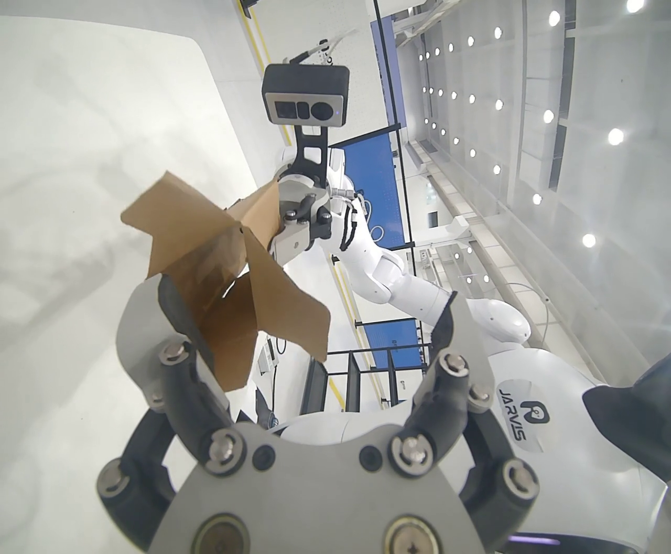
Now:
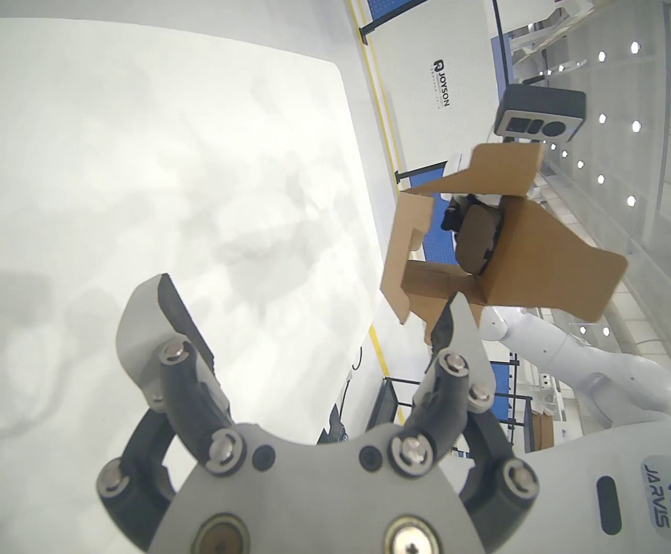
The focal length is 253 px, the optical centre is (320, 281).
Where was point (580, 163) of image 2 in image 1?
[455, 140]
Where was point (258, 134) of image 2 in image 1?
[89, 122]
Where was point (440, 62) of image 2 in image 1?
[325, 41]
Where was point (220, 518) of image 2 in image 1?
on the gripper
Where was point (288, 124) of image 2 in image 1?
[132, 108]
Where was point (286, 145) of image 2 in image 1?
[132, 132]
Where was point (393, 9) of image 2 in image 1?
out of view
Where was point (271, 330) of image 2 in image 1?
hidden
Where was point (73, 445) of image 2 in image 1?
out of view
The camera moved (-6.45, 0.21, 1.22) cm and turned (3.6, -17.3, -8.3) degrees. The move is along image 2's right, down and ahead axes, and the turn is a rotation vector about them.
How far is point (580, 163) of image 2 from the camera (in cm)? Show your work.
Match in image 1: (455, 140)
Lens distortion: too large to triangulate
Estimated depth ≈ 468.3 cm
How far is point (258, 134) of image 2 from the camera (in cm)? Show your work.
Match in image 1: (89, 122)
Lens distortion: too large to triangulate
Estimated depth ≈ 33.6 cm
